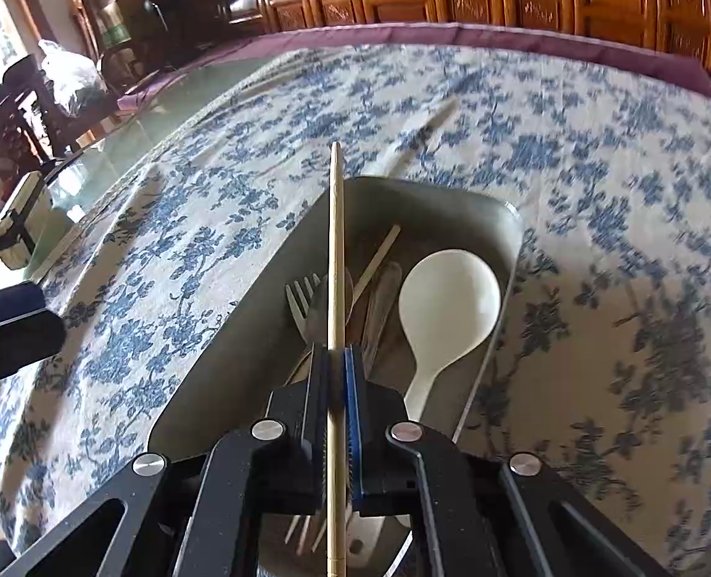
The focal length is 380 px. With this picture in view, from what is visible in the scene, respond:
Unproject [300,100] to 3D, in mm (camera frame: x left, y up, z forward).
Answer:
(72, 249, 456)

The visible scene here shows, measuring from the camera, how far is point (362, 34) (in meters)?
0.966

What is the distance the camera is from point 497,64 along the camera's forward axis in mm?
430

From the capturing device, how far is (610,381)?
17.1 centimetres

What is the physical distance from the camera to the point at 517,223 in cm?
18.2

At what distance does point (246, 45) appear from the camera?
1193 millimetres

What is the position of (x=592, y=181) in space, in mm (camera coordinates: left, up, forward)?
(-199, 85, 262)

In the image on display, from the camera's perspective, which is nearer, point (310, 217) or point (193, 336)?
point (310, 217)

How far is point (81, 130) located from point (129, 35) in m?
0.492

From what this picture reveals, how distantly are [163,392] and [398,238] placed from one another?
189mm

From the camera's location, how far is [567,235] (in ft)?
0.778

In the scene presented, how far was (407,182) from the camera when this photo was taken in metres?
0.219

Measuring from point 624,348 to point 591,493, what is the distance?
8.6 centimetres

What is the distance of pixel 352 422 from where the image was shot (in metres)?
0.087

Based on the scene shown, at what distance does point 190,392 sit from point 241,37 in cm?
169.8

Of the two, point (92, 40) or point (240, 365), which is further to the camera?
point (92, 40)

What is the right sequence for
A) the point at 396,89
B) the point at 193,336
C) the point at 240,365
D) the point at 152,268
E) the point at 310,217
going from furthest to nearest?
the point at 396,89 → the point at 152,268 → the point at 193,336 → the point at 310,217 → the point at 240,365

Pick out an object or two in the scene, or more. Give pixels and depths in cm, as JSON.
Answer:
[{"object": "chopstick", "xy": [336, 241], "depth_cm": 14.4}, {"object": "tray", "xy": [497, 223], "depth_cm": 19.9}]
